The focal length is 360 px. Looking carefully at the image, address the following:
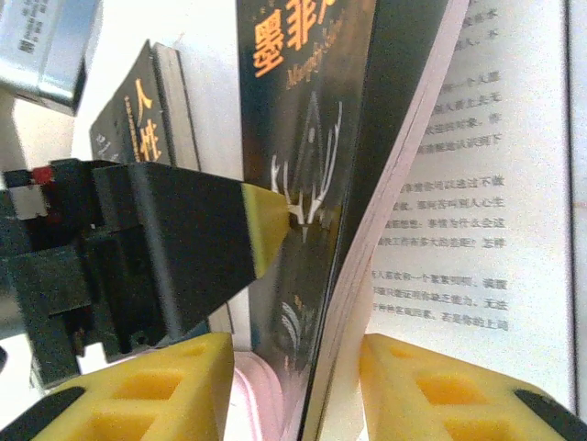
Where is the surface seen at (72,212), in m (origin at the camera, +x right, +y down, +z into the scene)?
(-0.073, -0.003, 0.120)

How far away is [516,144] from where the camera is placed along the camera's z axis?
0.125m

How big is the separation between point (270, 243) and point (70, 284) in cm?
6.7

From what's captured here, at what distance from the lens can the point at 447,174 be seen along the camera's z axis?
141 millimetres

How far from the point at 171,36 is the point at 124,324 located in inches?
9.36

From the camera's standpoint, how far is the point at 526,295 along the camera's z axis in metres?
0.124

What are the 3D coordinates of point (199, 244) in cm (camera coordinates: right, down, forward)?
(-3.0, 0.8, 11.8)

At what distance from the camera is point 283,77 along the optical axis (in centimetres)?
16.8

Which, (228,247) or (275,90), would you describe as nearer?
(228,247)

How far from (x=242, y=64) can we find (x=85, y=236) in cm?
12.3

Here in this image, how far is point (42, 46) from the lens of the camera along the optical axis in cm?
11.4

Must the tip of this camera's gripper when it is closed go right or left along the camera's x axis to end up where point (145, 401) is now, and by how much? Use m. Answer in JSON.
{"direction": "left", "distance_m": 0.026}

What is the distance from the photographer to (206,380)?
0.070m

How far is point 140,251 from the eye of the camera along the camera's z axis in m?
0.115

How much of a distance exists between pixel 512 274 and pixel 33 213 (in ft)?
0.510

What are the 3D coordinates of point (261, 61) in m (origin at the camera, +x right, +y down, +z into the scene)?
(-0.015, -0.080, 0.180)

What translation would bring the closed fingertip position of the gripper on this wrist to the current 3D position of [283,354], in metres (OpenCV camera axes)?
(-0.005, 0.035, 0.091)

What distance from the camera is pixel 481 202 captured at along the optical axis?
0.133 meters

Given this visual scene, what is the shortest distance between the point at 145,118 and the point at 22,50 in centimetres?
15.4

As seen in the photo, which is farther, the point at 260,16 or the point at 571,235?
the point at 260,16

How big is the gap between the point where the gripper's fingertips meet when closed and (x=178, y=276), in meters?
0.045

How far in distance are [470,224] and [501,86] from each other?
50 mm

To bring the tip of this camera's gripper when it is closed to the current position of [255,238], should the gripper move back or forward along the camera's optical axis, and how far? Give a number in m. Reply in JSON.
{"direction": "forward", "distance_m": 0.039}

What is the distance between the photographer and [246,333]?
0.725ft

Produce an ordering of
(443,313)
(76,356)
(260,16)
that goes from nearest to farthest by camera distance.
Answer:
(76,356)
(443,313)
(260,16)

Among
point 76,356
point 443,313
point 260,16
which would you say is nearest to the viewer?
point 76,356
